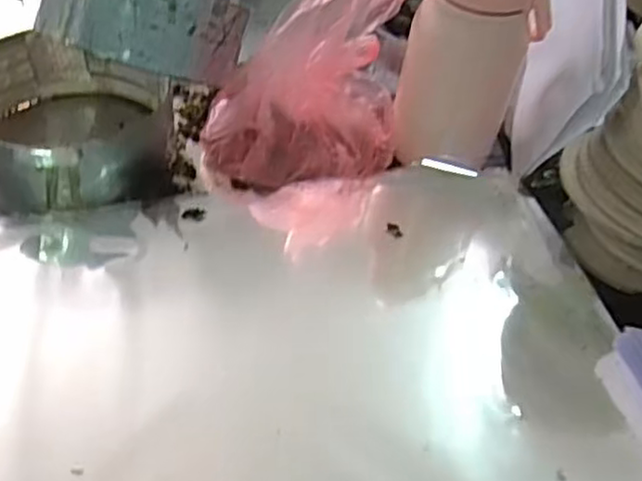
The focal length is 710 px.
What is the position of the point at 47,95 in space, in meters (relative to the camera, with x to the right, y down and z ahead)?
(-0.273, -0.145, 0.693)

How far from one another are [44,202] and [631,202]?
460 mm

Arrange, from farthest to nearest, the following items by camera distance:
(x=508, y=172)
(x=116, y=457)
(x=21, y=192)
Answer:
(x=508, y=172) → (x=21, y=192) → (x=116, y=457)

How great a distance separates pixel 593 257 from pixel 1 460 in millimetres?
477

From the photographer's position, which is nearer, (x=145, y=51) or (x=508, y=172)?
(x=145, y=51)

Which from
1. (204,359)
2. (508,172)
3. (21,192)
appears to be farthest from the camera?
(508,172)

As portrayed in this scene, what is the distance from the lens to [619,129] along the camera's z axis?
1.843ft

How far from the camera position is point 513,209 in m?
0.631

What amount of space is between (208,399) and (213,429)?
0.075 feet

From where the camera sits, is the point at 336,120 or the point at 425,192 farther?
the point at 425,192

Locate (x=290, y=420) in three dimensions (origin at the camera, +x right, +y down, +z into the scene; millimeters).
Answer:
(-20, 121, 478)

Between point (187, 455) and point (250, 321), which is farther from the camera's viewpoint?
point (250, 321)

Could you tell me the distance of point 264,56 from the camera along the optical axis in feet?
1.992

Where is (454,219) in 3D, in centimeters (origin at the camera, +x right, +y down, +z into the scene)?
(12.3, -2.0, 65.9)

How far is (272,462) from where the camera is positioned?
0.457 metres

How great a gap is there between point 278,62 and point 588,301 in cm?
32.2

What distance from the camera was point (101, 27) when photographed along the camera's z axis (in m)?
0.584

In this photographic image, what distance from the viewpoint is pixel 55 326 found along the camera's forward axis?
1.667 feet

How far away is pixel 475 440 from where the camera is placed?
48.6 centimetres

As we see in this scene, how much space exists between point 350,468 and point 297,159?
0.894ft

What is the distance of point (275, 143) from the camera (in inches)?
24.44

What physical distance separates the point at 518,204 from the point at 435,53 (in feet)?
0.500

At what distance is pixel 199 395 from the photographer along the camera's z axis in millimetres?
481
